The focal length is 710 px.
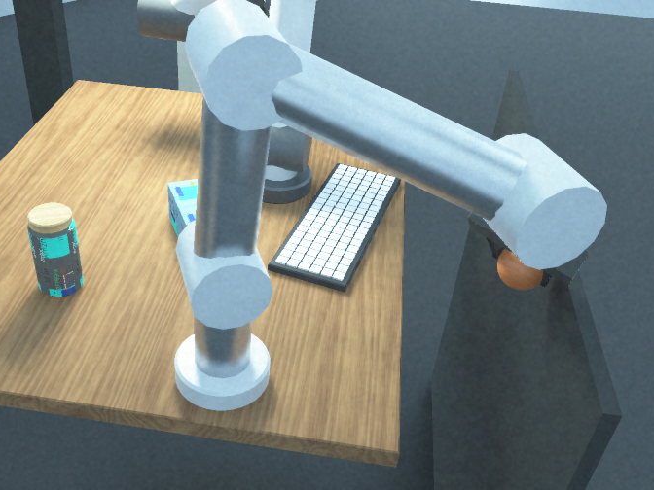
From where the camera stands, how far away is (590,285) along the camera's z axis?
254.8cm

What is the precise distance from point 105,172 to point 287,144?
365mm

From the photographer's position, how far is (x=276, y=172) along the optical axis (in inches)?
50.42

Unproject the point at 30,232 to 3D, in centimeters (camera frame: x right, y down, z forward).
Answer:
(-41.4, -1.7, 97.5)

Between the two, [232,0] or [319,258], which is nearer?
[232,0]

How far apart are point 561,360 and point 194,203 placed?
1.953ft

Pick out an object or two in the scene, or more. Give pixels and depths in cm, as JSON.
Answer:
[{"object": "jar", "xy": [54, 249], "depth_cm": 98.2}, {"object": "keyboard", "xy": [336, 227], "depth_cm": 121.8}]

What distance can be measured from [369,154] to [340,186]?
64.2 centimetres

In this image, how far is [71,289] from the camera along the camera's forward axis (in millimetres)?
1035

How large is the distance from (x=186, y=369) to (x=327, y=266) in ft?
1.036

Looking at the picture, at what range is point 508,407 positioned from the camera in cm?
118.4

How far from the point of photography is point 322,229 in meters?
1.211

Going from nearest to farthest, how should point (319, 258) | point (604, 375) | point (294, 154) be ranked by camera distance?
1. point (604, 375)
2. point (319, 258)
3. point (294, 154)

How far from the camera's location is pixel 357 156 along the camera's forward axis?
69.8 cm

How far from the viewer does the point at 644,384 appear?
2.179 m

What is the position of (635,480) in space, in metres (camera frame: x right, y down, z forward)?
(0.793, 0.609, 1.892)

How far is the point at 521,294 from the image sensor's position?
1.200 meters

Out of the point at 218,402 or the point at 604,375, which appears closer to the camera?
the point at 604,375
